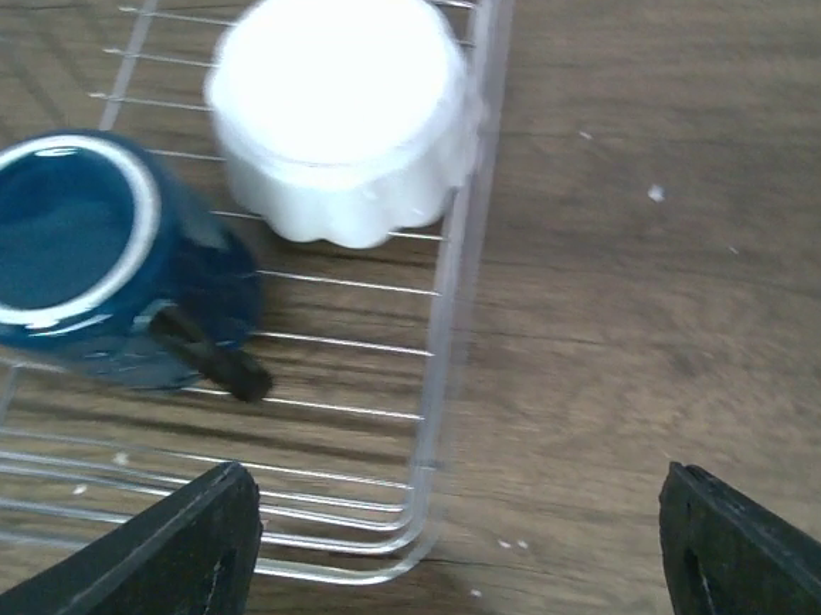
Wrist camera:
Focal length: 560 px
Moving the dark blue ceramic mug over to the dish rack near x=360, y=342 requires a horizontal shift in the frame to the right.
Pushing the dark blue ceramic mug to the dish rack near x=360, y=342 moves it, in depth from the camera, farther
